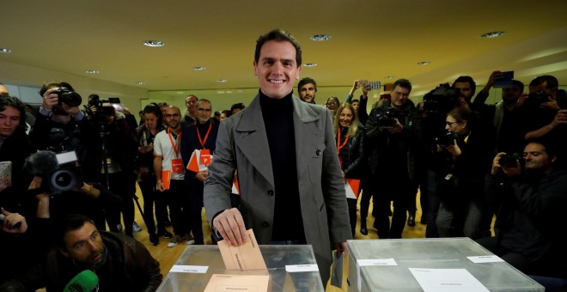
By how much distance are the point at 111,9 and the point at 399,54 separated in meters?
4.47

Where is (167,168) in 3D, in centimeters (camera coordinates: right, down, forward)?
(-122, 24, 295)

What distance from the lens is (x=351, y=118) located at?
2865 millimetres

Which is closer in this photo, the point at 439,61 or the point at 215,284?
the point at 215,284

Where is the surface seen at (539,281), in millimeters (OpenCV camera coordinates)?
(1396, 739, 1532)

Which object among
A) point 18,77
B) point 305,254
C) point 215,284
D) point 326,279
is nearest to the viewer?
point 215,284

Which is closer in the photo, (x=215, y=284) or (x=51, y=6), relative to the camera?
(x=215, y=284)

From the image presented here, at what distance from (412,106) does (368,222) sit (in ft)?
5.23

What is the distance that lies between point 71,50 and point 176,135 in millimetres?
2976

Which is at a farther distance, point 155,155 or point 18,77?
point 18,77

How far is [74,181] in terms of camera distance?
1.70 m

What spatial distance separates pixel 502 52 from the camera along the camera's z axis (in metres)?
4.61

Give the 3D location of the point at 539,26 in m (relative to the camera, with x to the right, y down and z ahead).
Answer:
(3.14, -1.47, 3.45)

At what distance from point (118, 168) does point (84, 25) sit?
5.76 feet

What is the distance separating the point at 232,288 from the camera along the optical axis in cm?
65

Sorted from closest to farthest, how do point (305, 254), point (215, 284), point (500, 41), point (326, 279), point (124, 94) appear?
point (215, 284), point (305, 254), point (326, 279), point (500, 41), point (124, 94)

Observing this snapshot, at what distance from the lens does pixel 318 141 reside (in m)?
1.04

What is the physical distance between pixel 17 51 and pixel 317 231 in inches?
233

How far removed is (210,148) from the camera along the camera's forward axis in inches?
106

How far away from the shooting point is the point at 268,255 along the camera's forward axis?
78cm

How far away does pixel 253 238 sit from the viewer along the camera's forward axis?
2.32 feet

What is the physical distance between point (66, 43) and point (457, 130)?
5025mm

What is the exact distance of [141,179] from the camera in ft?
10.1
